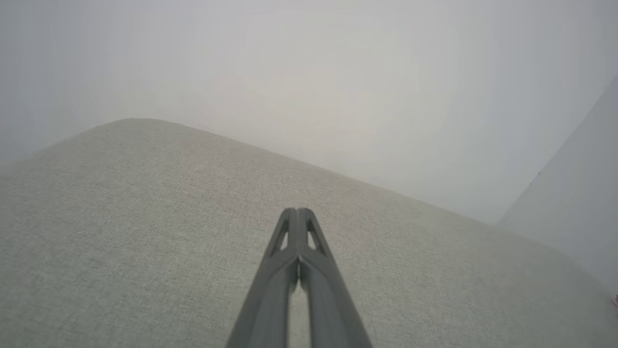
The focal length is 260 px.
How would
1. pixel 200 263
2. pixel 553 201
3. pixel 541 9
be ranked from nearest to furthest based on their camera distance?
pixel 200 263
pixel 541 9
pixel 553 201

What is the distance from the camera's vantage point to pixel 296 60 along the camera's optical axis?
0.612 m

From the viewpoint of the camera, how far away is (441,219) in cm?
47.4

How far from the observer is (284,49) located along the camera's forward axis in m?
0.602

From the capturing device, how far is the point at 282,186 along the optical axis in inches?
15.28

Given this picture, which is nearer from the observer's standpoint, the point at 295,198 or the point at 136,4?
the point at 295,198

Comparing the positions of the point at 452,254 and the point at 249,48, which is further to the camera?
the point at 249,48

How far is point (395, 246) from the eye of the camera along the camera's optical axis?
1.127 feet

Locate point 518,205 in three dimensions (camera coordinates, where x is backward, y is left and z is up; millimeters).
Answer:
(-780, -643, -96)

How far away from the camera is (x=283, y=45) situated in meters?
0.599

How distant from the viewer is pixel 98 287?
0.185 m

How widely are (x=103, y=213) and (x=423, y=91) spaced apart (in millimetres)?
663

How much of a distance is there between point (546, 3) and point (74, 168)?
895 mm

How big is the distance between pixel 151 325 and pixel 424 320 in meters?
0.251

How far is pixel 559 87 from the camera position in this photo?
62.5 cm

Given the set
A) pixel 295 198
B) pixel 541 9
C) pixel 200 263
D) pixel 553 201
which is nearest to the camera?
pixel 200 263

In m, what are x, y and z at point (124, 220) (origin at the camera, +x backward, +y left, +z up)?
(-0.245, 0.183, -0.046)

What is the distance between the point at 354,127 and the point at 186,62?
43.6 cm

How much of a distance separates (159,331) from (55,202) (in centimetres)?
18.2

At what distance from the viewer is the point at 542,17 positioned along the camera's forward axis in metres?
0.557

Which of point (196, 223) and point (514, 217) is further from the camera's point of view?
point (514, 217)

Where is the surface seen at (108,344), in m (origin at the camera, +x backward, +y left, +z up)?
(-0.159, 0.137, -0.116)

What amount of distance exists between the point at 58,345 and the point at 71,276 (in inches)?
2.12
